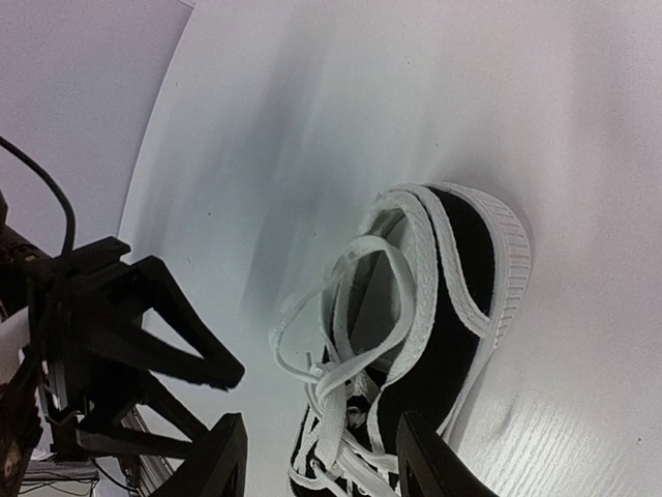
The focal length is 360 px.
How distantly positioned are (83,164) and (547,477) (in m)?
0.725

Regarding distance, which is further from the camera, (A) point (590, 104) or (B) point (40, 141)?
(B) point (40, 141)

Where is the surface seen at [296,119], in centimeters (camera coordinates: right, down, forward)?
(-2.4, -11.2, 29.4)

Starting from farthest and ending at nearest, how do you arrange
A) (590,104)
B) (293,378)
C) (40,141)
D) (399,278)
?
(40,141) > (293,378) > (590,104) > (399,278)

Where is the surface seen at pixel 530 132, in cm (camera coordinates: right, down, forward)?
(11.3, -6.4, 16.5)

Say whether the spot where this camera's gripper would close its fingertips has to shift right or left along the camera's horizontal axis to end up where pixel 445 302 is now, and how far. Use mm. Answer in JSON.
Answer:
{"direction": "right", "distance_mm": 45}

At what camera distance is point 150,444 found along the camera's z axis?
15.3 cm

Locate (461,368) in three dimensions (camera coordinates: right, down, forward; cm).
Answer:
(5.6, 4.8, 13.1)

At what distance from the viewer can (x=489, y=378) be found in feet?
0.542

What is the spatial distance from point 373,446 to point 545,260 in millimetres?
121

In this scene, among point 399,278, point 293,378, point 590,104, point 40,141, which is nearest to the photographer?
point 399,278

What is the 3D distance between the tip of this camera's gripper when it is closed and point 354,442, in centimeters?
5.7

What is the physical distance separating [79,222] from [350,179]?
0.554 m

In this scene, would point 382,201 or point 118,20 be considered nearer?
point 382,201

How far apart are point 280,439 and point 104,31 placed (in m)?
0.690

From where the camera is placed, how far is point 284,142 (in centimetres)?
30.0

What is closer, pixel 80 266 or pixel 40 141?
pixel 80 266

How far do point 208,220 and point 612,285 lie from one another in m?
0.358

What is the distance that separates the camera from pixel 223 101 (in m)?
0.388

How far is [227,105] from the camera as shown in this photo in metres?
0.383

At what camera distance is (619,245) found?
0.426 feet

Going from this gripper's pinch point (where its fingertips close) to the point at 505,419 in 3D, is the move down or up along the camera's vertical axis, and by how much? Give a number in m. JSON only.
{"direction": "down", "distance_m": 0.037}

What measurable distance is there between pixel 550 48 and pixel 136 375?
0.318 m

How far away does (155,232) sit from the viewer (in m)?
0.468

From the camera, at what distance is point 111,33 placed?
19.12 inches

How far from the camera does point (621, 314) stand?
0.125 m

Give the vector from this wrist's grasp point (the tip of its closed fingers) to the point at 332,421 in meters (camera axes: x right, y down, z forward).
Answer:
(0.004, 0.021, 0.045)
